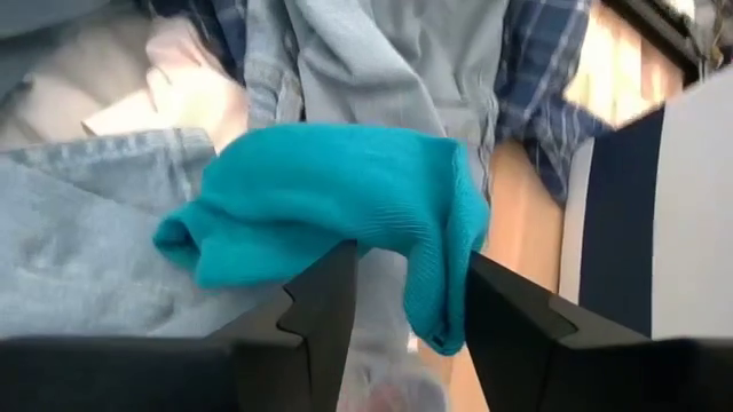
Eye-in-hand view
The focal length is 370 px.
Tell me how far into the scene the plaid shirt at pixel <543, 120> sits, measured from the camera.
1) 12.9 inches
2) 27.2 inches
1)
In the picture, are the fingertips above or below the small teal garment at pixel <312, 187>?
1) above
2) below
2)
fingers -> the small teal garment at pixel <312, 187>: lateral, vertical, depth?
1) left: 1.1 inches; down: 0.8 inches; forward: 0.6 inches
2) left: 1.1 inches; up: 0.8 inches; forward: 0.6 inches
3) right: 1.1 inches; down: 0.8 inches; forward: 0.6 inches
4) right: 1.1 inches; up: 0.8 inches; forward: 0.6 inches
2)
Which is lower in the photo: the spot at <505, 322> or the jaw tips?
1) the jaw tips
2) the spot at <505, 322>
2)
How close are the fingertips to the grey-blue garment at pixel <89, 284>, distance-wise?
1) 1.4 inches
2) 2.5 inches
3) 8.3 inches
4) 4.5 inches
4)
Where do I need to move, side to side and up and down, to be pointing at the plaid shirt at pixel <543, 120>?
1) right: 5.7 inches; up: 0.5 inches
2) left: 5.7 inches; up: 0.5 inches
1)
